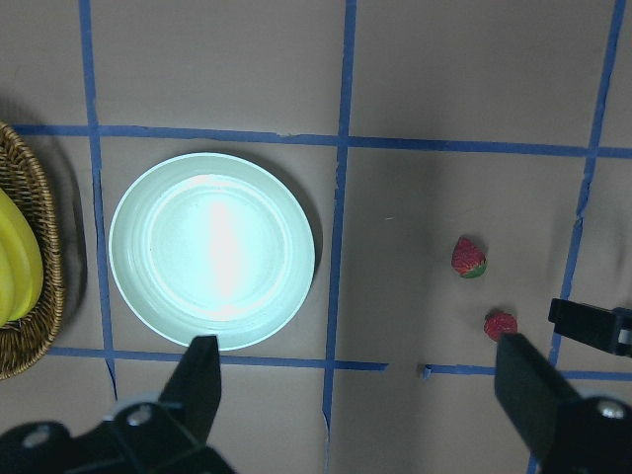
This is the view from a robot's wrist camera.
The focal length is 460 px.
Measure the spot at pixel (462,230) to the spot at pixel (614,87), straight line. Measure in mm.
Just about 189 mm.
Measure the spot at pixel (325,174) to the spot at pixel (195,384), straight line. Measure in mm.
Just about 345 mm.
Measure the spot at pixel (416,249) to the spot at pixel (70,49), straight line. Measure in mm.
Just about 376 mm.
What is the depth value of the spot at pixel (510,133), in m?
0.436 m, roughly.
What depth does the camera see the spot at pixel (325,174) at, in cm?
Looks like 44.7 cm.
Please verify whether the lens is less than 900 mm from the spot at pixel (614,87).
Yes
